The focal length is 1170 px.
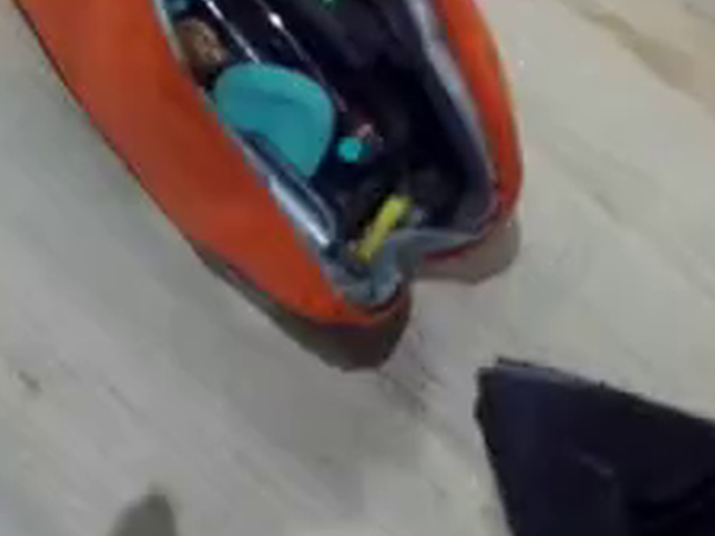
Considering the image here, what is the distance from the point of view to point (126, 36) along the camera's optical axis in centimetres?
30.8

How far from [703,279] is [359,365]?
11.0cm

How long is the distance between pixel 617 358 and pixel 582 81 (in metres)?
0.092

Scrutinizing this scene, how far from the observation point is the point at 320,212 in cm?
33.7

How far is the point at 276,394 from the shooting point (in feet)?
1.204

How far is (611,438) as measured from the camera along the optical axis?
5.91 inches

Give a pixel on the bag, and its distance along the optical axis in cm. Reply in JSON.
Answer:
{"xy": [240, 23], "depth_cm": 36.0}

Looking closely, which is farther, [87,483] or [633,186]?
[633,186]

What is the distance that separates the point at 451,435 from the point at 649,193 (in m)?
0.100

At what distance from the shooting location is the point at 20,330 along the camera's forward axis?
0.369 metres

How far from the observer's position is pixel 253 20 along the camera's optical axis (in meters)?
0.361

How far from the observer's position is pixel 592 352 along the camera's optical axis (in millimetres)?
374

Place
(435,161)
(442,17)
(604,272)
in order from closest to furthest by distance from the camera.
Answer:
(442,17) → (435,161) → (604,272)

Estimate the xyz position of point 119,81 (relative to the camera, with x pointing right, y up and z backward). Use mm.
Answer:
(-65, 51, -315)

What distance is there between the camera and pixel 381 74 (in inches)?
14.31

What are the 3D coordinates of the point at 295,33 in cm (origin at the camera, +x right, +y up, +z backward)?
(-2.0, 7.2, -36.2)

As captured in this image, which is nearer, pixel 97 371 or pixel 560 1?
pixel 97 371

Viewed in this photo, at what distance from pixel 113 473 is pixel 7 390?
0.044m
